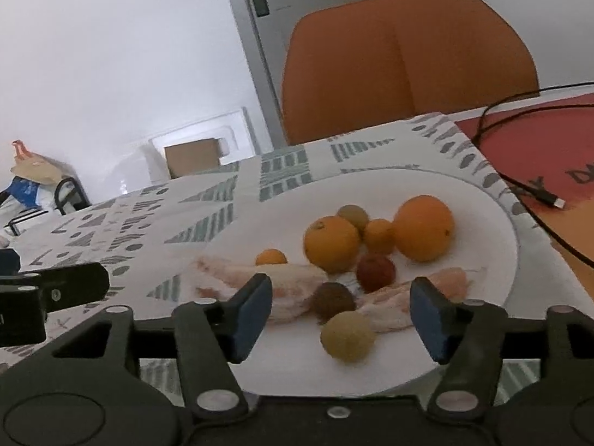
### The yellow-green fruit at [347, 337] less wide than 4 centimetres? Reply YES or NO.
YES

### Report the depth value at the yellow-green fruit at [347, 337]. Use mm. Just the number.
195

